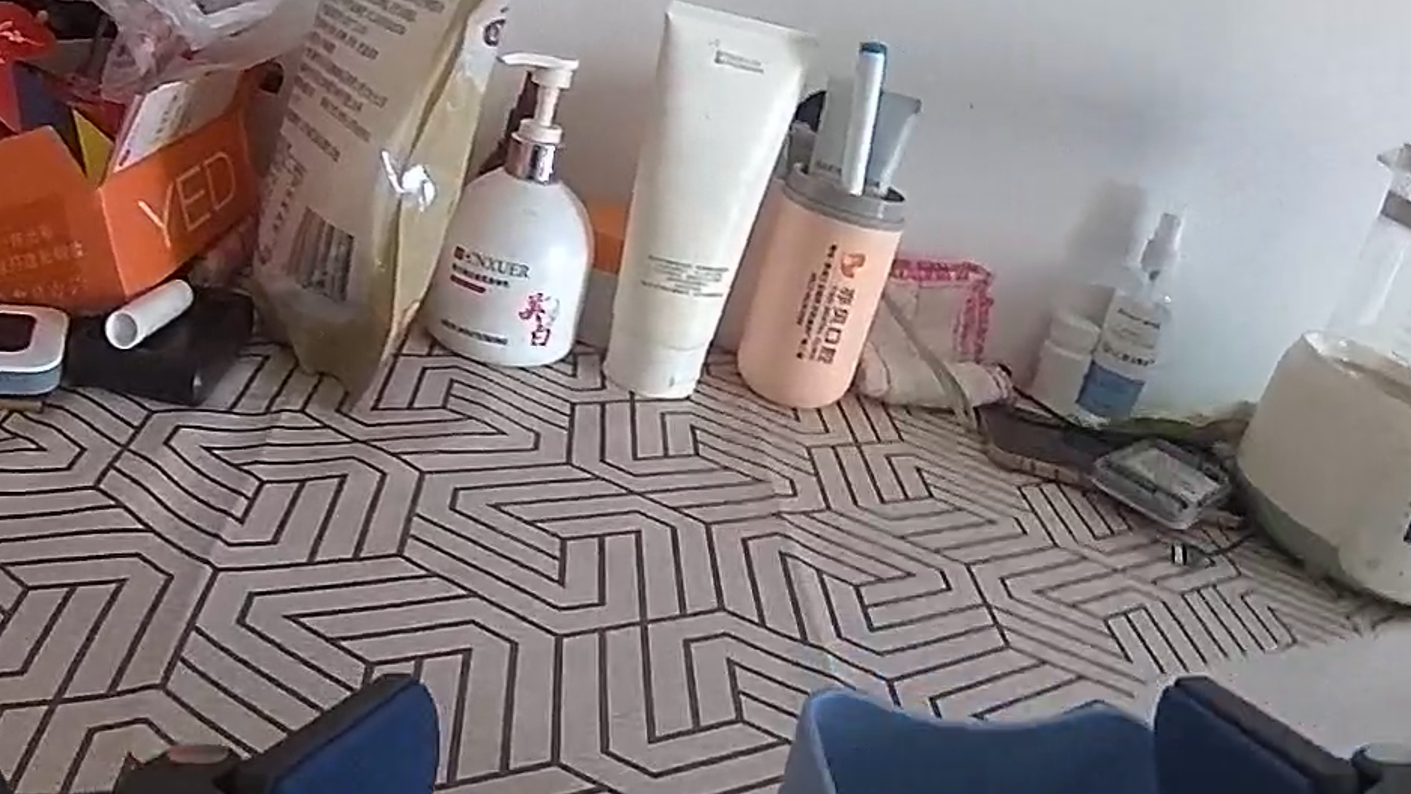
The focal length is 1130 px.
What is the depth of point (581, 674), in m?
0.33
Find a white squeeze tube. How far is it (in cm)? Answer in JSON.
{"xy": [698, 203], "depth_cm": 49.7}
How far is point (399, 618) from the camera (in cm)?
32.5
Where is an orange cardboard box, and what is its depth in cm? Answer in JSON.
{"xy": [81, 218], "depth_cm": 37.4}
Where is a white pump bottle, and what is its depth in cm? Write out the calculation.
Position in the image: (521, 248)
Edges: (492, 366), (559, 60)
Size in the image = √((559 − 492)² + (366 − 60)²) = 313 px
Physical size ≈ 14.3 cm
Depth = focal length × physical size / size in the image = 1130 × 14.3 / 313 = 51.6 cm
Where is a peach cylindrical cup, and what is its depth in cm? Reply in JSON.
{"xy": [826, 286], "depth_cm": 52.8}
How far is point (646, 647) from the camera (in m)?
0.35
